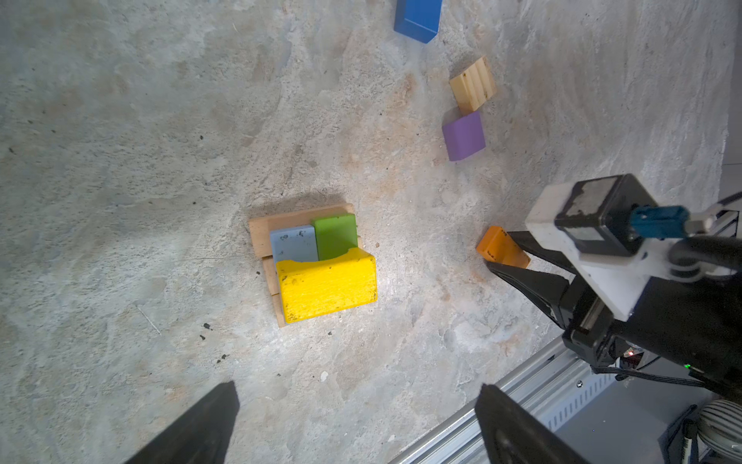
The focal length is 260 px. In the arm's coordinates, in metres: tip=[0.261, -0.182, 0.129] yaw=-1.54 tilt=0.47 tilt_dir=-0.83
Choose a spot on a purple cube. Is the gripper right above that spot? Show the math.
Purple cube: pixel (463, 136)
Where the gripper would land: (315, 323)
Offset right in the image ≈ 0.139 m
Offset up in the image ≈ 0.117 m
Image right, in the arm's axes = (cos(yaw), sin(yaw)) = (cos(-1.54), sin(-1.54)) = (0.031, -1.000)
Image up, in the arm's axes = (-sin(yaw), cos(yaw)) = (1.000, 0.031)
Move = offset right × image right + offset up × image up = 0.139 × (0.031, -1.000) + 0.117 × (1.000, 0.031) = (0.121, -0.135) m
Goal = tip + move = (0.261, -0.182) + (0.121, -0.135) = (0.382, -0.317) m
Distance to move = √(0.121² + (-0.135)²) = 0.181 m
Lined up (within 0.02 m)? 0.181 ≥ 0.02, so no
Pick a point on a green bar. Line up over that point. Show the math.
Green bar: pixel (336, 238)
Where the gripper would land: (315, 323)
Offset right in the image ≈ 0.022 m
Offset up in the image ≈ 0.042 m
Image right, in the arm's axes = (cos(yaw), sin(yaw)) = (cos(-1.54), sin(-1.54)) = (0.031, -1.000)
Image up, in the arm's axes = (-sin(yaw), cos(yaw)) = (1.000, 0.031)
Move = offset right × image right + offset up × image up = 0.022 × (0.031, -1.000) + 0.042 × (1.000, 0.031) = (0.043, -0.021) m
Goal = tip + move = (0.261, -0.182) + (0.043, -0.021) = (0.304, -0.203) m
Distance to move = √(0.043² + (-0.021)²) = 0.048 m
Lined up before moving (within 0.02 m)? 0.048 ≥ 0.02, so no
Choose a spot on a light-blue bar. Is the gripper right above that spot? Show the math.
Light-blue bar: pixel (294, 245)
Where the gripper would land: (315, 323)
Offset right in the image ≈ -0.006 m
Offset up in the image ≈ 0.039 m
Image right, in the arm's axes = (cos(yaw), sin(yaw)) = (cos(-1.54), sin(-1.54)) = (0.031, -1.000)
Image up, in the arm's axes = (-sin(yaw), cos(yaw)) = (1.000, 0.031)
Move = offset right × image right + offset up × image up = -0.006 × (0.031, -1.000) + 0.039 × (1.000, 0.031) = (0.039, 0.007) m
Goal = tip + move = (0.261, -0.182) + (0.039, 0.007) = (0.300, -0.175) m
Distance to move = √(0.039² + 0.007²) = 0.040 m
Lined up (within 0.02 m)? 0.040 ≥ 0.02, so no
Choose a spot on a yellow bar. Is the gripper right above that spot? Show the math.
Yellow bar: pixel (327, 285)
Where the gripper would land: (315, 323)
Offset right in the image ≈ 0.008 m
Offset up in the image ≈ 0.021 m
Image right, in the arm's axes = (cos(yaw), sin(yaw)) = (cos(-1.54), sin(-1.54)) = (0.031, -1.000)
Image up, in the arm's axes = (-sin(yaw), cos(yaw)) = (1.000, 0.031)
Move = offset right × image right + offset up × image up = 0.008 × (0.031, -1.000) + 0.021 × (1.000, 0.031) = (0.021, -0.007) m
Goal = tip + move = (0.261, -0.182) + (0.021, -0.007) = (0.282, -0.189) m
Distance to move = √(0.021² + (-0.007)²) = 0.022 m
Lined up (within 0.02 m)? 0.022 ≥ 0.02, so no
